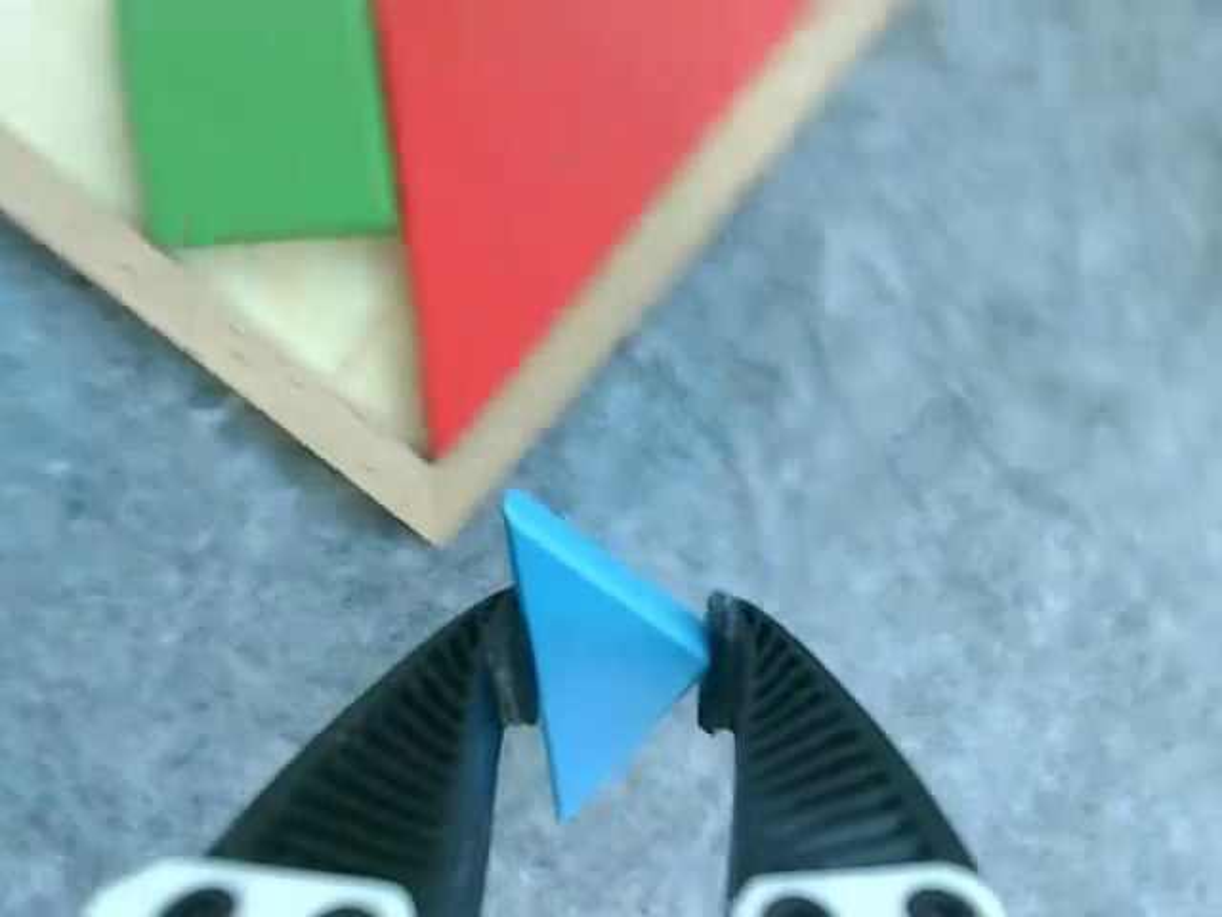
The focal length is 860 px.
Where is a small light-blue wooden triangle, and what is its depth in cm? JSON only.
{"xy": [596, 650], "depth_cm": 11.6}
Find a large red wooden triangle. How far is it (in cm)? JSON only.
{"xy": [552, 153], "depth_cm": 12.8}
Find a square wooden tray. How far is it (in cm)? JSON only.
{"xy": [632, 270], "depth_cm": 13.4}
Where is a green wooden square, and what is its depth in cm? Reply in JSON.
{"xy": [249, 113], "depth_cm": 12.1}
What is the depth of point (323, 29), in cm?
12.1
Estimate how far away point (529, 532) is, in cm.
11.1
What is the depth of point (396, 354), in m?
0.138
